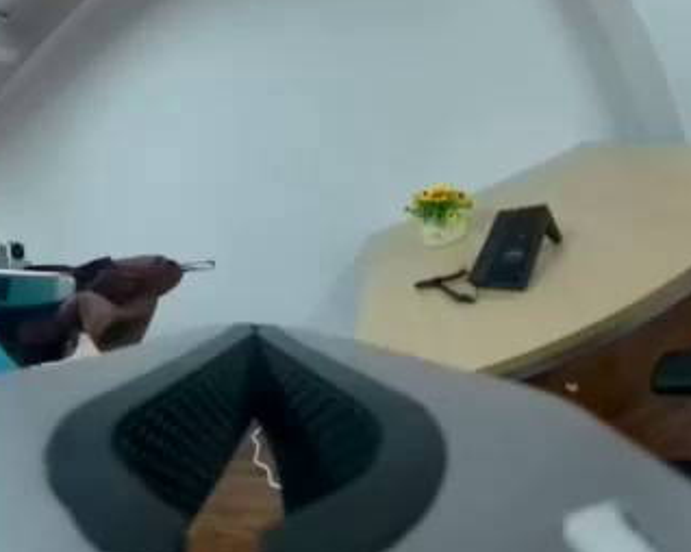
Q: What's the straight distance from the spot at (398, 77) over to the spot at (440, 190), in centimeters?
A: 60.0 cm
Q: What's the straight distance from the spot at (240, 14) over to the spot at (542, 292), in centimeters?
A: 151.9 cm
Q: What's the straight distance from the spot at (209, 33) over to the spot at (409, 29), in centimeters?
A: 91.9 cm
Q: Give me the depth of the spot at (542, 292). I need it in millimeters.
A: 576 mm
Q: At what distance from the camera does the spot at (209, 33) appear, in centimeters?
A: 114.4 cm
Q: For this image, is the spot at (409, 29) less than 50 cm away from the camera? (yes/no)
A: no
